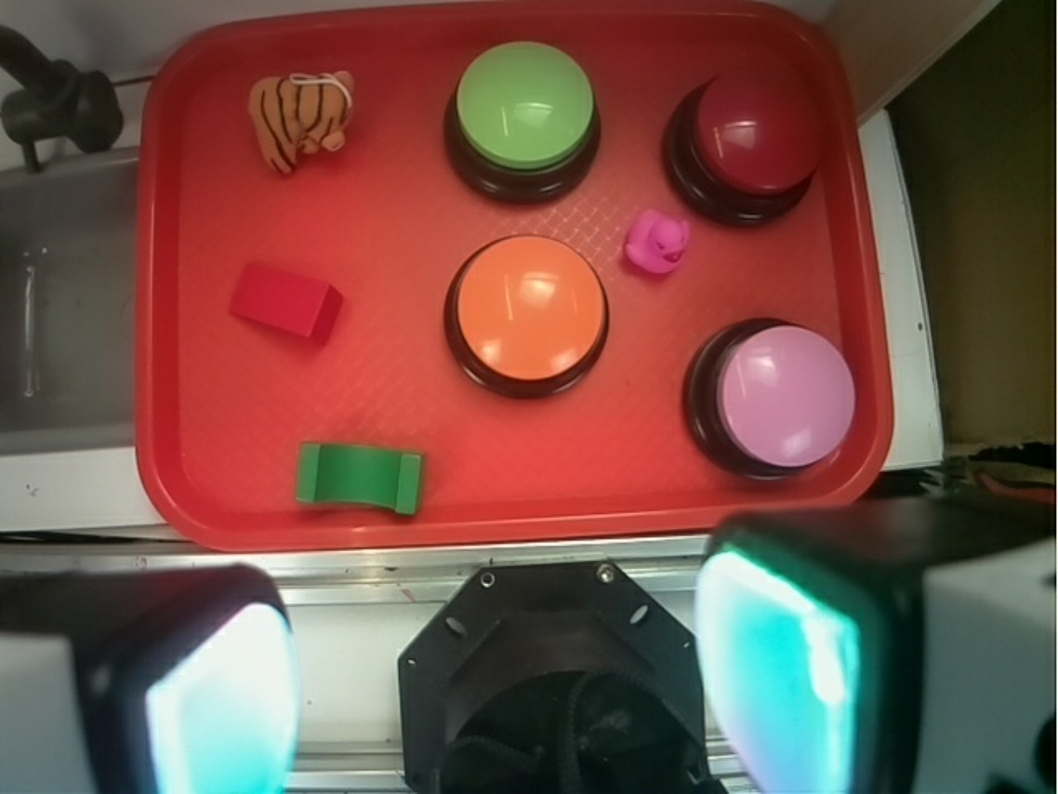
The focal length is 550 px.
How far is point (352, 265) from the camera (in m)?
0.30
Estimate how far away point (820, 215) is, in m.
0.31
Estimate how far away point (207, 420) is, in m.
0.29
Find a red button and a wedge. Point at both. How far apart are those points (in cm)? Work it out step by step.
Red button: pixel (756, 139), depth ≈ 27.7 cm
Wedge: pixel (285, 301), depth ≈ 28.6 cm
Offset across the image ≈ 26.2 cm
Depth offset = 28.6 − 27.7 = 0.9 cm
Distance = √(offset across the image² + depth offset²) = √(26.2² + 0.9²) = 26.2 cm
